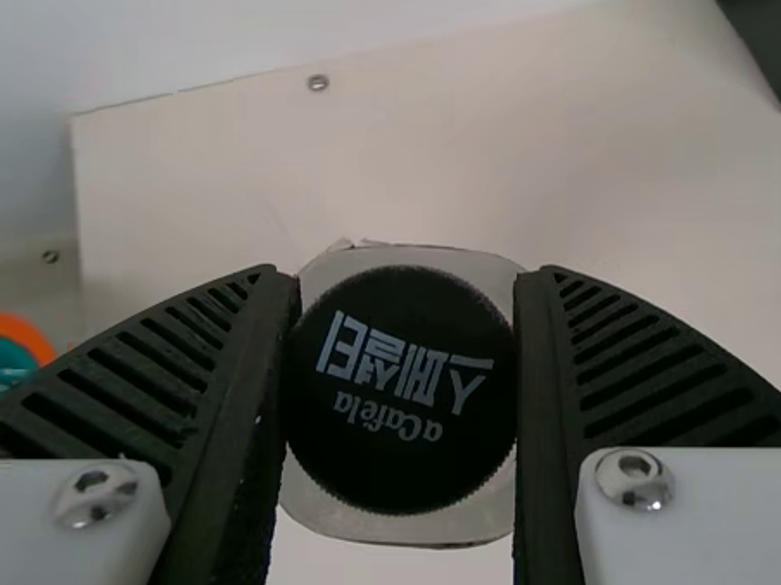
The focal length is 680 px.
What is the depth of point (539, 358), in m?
0.10
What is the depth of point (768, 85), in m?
0.49
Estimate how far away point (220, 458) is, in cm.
7.8
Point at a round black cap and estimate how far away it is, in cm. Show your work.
Position in the image: (398, 385)
Opposite edges: (399, 268), (399, 513)
Size in the image = 513 - 268 = 245 px
True size ≈ 3.8 cm
Depth = focal length · true size / size in the image = 680 · 3.8 / 245 = 10.5 cm
